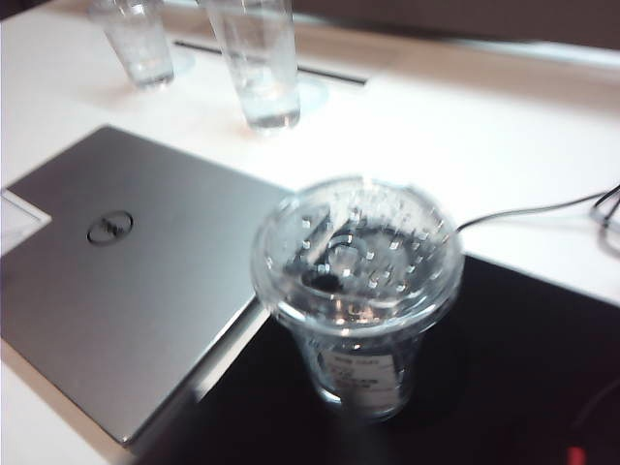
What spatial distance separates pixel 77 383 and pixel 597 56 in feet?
2.063

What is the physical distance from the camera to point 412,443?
249 mm

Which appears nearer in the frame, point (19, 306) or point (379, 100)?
point (19, 306)

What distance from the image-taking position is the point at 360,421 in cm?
25.9

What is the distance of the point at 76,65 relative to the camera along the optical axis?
72.6cm

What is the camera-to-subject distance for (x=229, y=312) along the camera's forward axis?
1.024 feet

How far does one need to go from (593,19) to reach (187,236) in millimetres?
482

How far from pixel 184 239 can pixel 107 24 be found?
35.3 cm

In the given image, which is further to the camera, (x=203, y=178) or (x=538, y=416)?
(x=203, y=178)

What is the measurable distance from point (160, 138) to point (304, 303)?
0.418 meters

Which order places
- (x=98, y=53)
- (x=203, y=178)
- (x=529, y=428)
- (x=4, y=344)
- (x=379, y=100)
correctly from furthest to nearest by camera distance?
(x=98, y=53), (x=379, y=100), (x=203, y=178), (x=4, y=344), (x=529, y=428)

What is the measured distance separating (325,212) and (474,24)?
1.541 ft

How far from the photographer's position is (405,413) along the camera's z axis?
0.261m

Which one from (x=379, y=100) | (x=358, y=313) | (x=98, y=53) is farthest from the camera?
(x=98, y=53)

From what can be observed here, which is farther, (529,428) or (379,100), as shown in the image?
(379,100)

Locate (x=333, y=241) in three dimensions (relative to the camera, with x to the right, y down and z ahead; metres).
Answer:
(0.008, 0.005, 0.196)

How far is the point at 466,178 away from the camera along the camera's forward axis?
1.333ft

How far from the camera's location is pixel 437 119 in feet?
1.576

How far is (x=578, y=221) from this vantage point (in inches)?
13.94

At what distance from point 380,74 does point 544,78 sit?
0.630 ft

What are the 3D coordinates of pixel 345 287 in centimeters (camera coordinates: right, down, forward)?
(1.2, 2.3, 17.9)

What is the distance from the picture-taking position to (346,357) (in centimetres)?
19.6

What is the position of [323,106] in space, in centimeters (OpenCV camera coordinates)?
(0.9, -15.1, 53.2)
